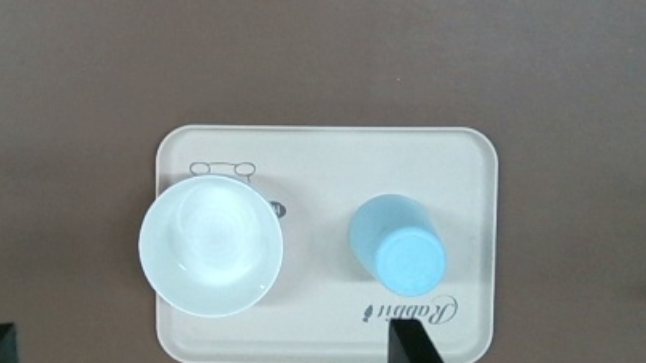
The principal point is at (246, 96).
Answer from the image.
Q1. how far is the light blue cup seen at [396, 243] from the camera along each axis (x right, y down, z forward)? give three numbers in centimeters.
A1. [11.6, 11.3, 48.1]

